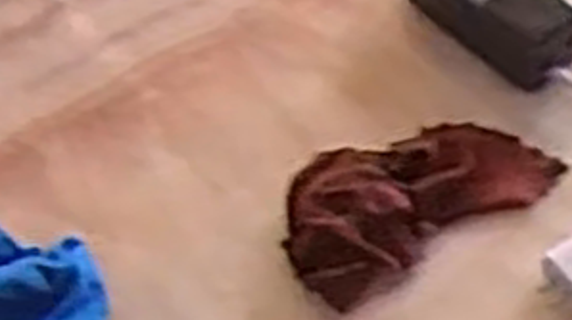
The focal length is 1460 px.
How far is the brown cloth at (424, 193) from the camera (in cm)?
93.6
